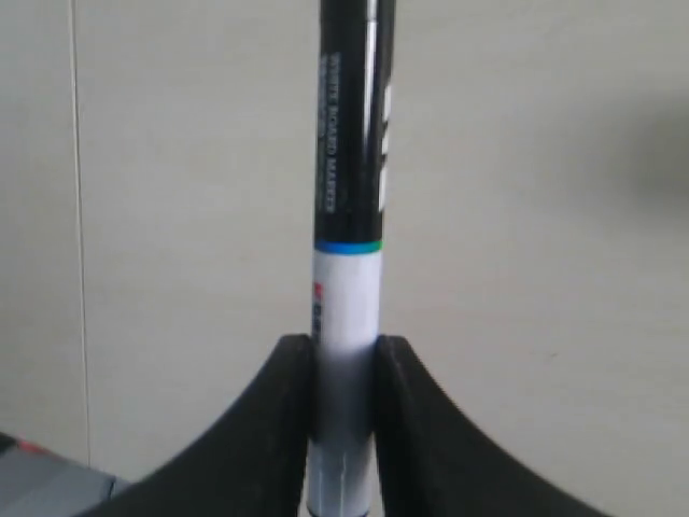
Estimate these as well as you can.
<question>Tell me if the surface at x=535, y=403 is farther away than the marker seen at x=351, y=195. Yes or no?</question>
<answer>yes</answer>
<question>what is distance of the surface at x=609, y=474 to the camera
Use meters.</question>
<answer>0.274 meters</answer>
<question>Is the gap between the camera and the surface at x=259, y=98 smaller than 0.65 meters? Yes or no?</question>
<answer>yes</answer>
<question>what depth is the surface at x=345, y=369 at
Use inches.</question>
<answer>4.2 inches</answer>
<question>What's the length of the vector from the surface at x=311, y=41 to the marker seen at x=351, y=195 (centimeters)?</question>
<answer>26.2 centimeters</answer>
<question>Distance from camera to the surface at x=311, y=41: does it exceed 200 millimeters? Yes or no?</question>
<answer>yes</answer>
